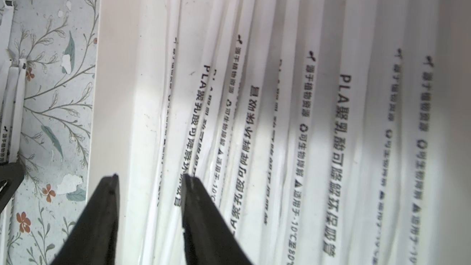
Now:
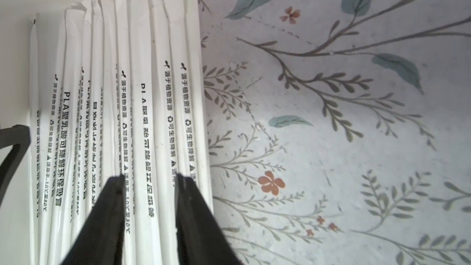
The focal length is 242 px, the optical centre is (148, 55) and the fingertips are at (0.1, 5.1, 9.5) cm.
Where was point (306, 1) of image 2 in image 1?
out of view
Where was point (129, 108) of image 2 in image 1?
[315, 105]
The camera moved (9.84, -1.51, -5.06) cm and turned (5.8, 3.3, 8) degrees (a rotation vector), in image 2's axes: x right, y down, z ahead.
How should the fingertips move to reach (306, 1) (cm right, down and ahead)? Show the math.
In image 1: out of view, so can't triangulate
Depth: about 15.5 cm
Right of the camera: about 10.2 cm
Down from the camera: about -3.3 cm
Offset = (right, down, depth) - fingertips = (10.2, -3.3, 15.5) - (0.1, 5.1, 9.5) = (10.1, -8.4, 6.0) cm
Would the fingertips close on that exact spot? no
